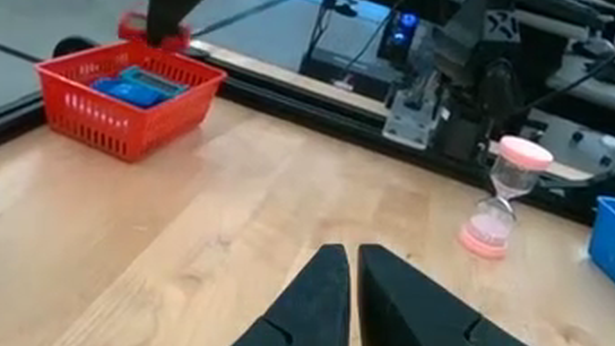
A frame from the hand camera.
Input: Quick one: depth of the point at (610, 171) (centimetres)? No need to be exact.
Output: Its depth is about 62 centimetres.
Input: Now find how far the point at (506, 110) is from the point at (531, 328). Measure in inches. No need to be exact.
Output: Best guess: 10 inches.
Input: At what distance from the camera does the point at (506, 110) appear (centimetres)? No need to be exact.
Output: Somewhere near 60 centimetres.
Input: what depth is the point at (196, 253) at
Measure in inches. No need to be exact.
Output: 16 inches from the camera.
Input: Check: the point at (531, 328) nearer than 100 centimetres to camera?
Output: yes
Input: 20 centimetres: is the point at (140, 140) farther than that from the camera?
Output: yes
